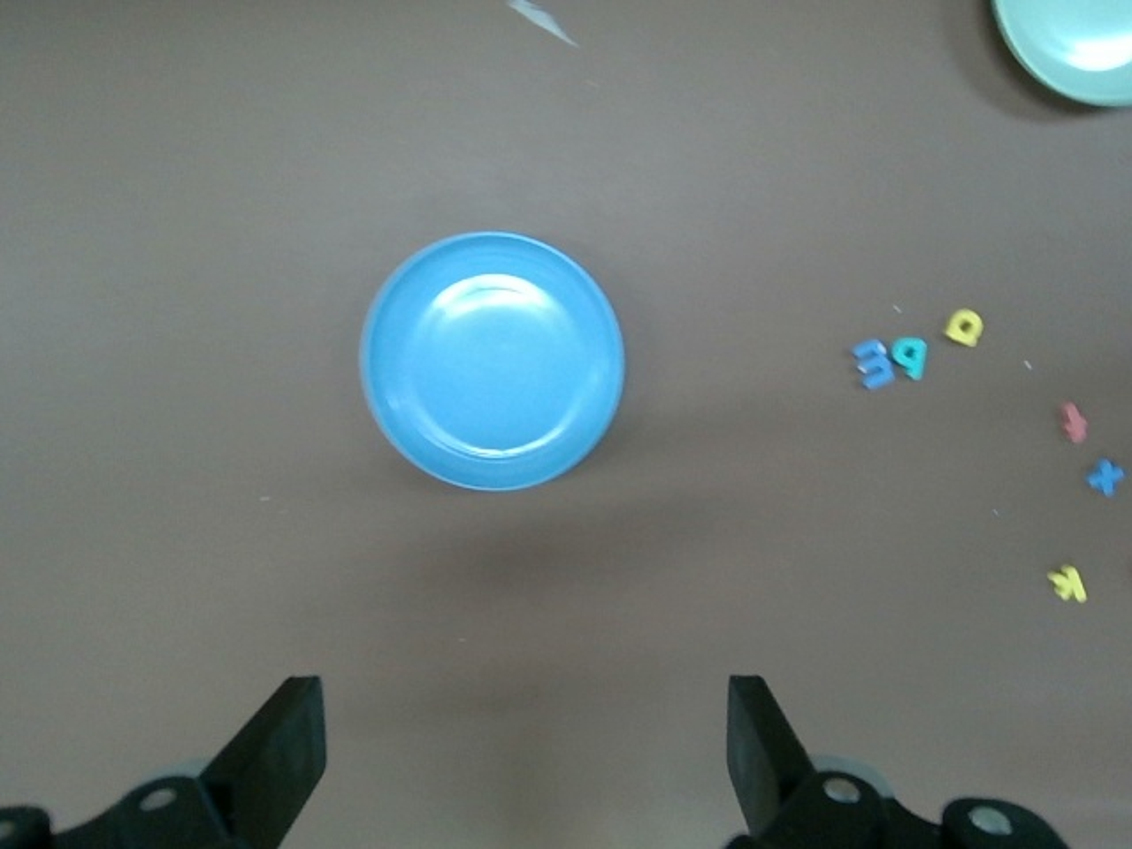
Input: Let's figure out how wide the blue plate @ x=492, y=354 is. In cm, please. Answer in a sentence.
Output: The real width of the blue plate @ x=492, y=354 is roughly 19.9 centimeters.
Input: Estimate the distance between the camera and the blue plate @ x=492, y=354. In cm, please. Answer in a sentence.
Output: The distance between the lens and the blue plate @ x=492, y=354 is 53.7 centimeters.
